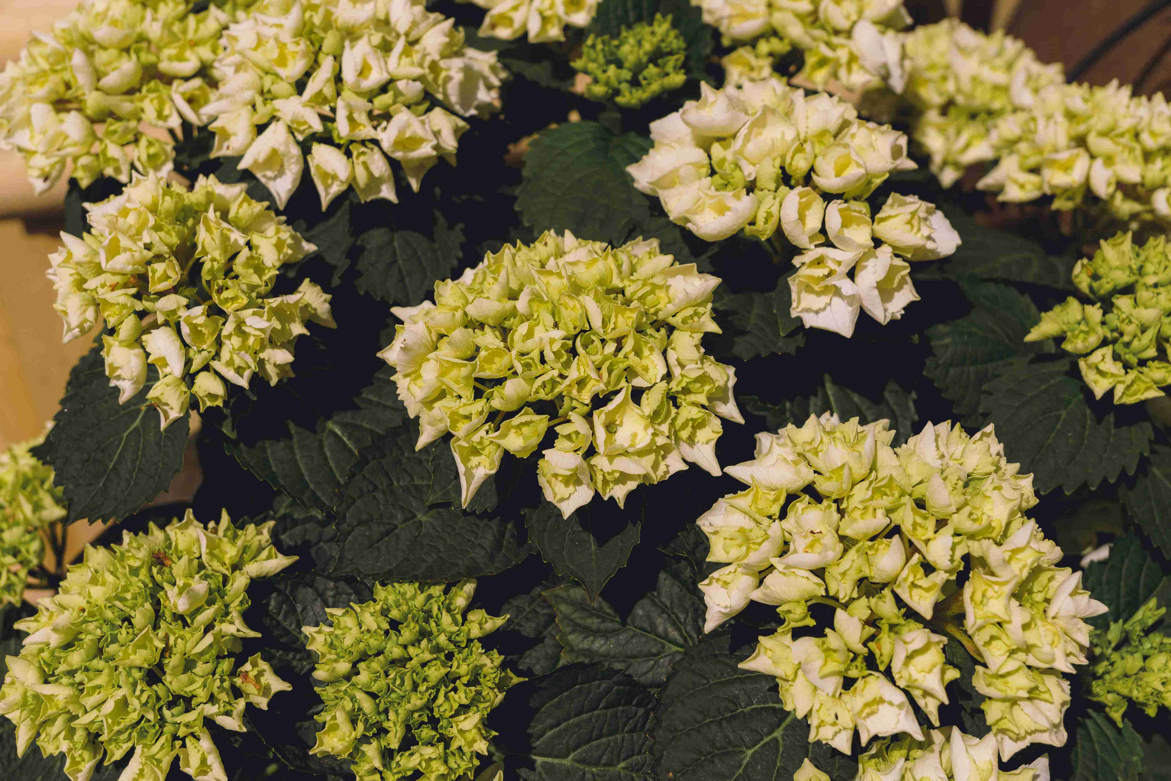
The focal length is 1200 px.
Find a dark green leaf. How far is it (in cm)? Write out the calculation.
Pixel: (421, 521)
Edges: (343, 498), (526, 549)
Span in pixels = √((526 − 343)² + (549 − 498)²) = 190 px
Physical span ≈ 7.5 cm
Depth = focal length × physical span / span in pixels = 1200 × 7.5 / 190 = 47.4 cm
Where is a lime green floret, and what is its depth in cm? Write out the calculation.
Pixel: (634, 63)
Edges: (589, 76), (686, 47)
Span in pixels = √((686 − 589)² + (76 − 47)²) = 101 px
Physical span ≈ 4.7 cm
Depth = focal length × physical span / span in pixels = 1200 × 4.7 / 101 = 55.8 cm
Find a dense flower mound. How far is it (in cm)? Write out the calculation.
Pixel: (898, 579)
Edges: (733, 494), (1070, 670)
Span in pixels = √((1070 − 733)² + (670 − 494)²) = 380 px
Physical span ≈ 13.0 cm
Depth = focal length × physical span / span in pixels = 1200 × 13.0 / 380 = 41.1 cm
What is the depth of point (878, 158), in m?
0.46
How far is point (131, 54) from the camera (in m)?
0.54
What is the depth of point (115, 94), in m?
0.54
